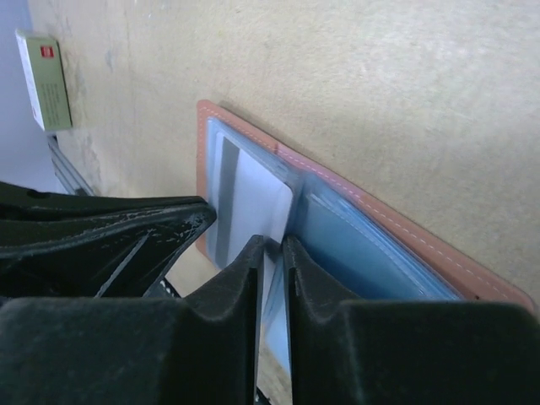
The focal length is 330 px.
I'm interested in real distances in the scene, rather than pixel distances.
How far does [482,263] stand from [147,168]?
0.822 feet

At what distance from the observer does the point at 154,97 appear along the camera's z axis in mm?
229

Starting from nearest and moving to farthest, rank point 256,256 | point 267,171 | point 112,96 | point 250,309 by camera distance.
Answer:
point 250,309
point 256,256
point 267,171
point 112,96

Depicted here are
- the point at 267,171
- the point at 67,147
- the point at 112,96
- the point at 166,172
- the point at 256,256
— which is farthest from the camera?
the point at 67,147

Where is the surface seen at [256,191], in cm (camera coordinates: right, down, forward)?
(-0.8, -0.7, 14.8)

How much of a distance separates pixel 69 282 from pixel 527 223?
0.576 ft

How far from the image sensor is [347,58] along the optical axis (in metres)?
0.110

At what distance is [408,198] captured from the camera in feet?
0.346

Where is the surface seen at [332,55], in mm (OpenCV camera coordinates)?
(20, -52, 114)

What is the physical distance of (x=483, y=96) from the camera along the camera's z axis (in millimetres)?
83

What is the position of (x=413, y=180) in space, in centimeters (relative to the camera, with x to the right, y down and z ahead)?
(4.3, -0.8, 10.3)

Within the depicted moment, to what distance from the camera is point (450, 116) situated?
0.090 m

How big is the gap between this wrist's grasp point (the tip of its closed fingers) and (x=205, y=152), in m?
0.077

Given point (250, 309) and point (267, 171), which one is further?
point (267, 171)

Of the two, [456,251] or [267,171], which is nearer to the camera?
[456,251]

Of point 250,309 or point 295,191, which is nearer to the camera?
point 250,309

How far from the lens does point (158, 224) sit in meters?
0.162

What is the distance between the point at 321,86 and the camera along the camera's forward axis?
121mm

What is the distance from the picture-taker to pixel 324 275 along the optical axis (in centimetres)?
9.7

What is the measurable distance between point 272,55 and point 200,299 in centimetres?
10.3

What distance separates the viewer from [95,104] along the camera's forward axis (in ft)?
1.124

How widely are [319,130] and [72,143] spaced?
0.484m

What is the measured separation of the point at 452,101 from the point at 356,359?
0.081 meters

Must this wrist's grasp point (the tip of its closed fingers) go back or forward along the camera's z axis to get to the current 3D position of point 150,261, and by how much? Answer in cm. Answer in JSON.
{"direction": "forward", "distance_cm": 2.2}

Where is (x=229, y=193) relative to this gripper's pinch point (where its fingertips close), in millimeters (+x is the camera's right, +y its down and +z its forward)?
(-22, -22, 17)

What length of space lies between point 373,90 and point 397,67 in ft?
0.034

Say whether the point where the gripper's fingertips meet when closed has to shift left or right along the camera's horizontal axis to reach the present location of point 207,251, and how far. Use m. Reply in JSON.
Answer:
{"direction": "left", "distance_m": 0.041}
